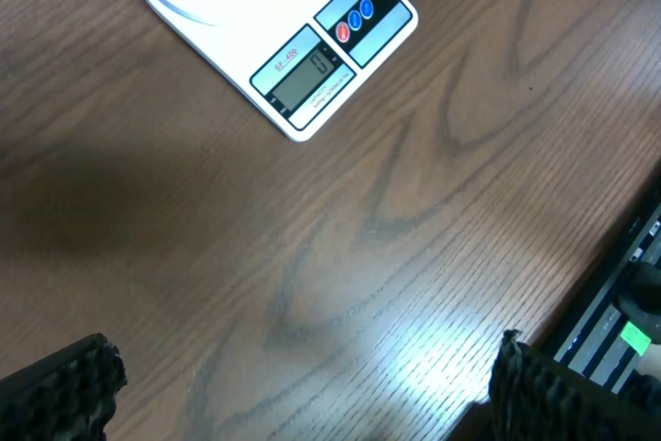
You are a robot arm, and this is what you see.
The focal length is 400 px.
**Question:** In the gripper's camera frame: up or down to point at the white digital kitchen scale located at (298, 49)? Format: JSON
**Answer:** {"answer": "up"}

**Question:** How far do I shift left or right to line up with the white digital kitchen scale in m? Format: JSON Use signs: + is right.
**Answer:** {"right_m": -0.010}

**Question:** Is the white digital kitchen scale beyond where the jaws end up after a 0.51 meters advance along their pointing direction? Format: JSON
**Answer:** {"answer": false}

